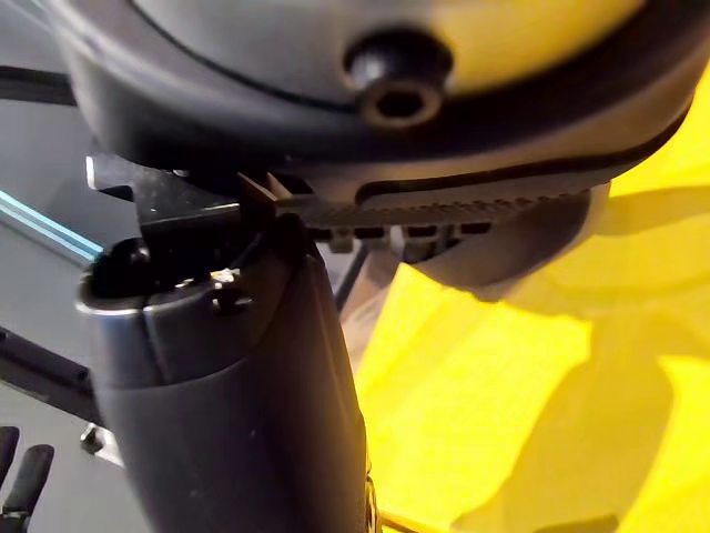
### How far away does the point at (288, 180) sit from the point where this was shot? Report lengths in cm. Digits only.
6.5

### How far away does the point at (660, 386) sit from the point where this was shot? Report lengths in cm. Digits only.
13.2

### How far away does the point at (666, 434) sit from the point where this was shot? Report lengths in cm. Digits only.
12.4

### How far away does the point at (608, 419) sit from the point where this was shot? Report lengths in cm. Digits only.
13.8

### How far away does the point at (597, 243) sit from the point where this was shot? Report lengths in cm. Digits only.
16.8

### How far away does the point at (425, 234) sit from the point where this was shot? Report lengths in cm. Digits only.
9.2

